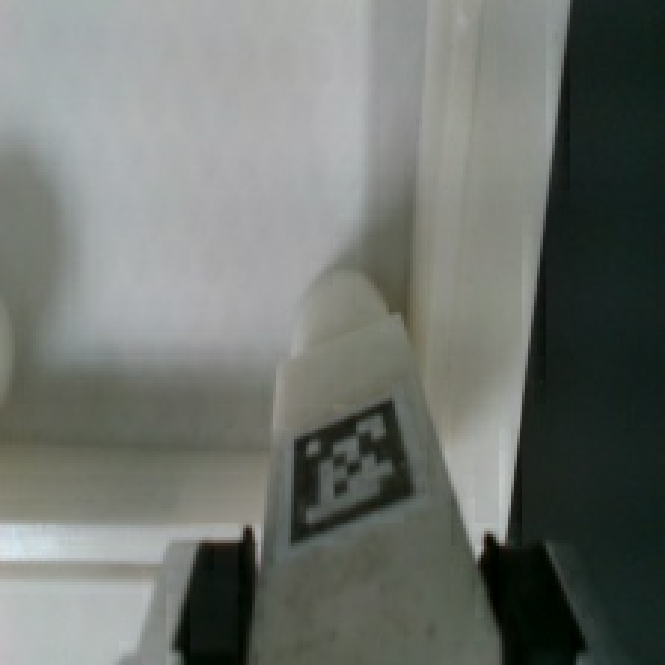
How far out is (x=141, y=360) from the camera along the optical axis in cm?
14.2

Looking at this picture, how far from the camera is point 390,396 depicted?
0.087 metres

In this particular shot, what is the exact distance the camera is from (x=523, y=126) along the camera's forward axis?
11.3 centimetres

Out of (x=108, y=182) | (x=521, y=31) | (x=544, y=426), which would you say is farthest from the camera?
(x=544, y=426)

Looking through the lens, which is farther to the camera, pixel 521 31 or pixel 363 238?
pixel 363 238

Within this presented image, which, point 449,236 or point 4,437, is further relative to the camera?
point 4,437

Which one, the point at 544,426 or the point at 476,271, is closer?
the point at 476,271

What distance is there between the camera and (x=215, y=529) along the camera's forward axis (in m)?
0.127

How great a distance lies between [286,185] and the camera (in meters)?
0.137

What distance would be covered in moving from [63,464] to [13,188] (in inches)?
1.82

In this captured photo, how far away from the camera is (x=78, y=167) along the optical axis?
0.131 m

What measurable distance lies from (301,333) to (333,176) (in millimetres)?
28

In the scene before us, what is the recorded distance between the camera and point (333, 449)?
83mm

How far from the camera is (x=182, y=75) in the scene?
0.129m

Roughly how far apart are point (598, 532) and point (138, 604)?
15.4 centimetres

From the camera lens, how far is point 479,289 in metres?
0.120

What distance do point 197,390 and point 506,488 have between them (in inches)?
3.65

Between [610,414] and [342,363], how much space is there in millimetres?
112

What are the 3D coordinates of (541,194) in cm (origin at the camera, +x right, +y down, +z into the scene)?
(5.0, -1.8, 11.6)

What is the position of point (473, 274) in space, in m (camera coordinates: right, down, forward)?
(0.035, -0.008, 0.119)

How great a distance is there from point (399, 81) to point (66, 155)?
0.306ft

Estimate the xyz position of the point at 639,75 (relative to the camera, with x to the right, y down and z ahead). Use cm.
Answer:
(9.1, -4.2, 14.1)

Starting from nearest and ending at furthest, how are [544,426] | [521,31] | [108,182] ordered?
[521,31], [108,182], [544,426]
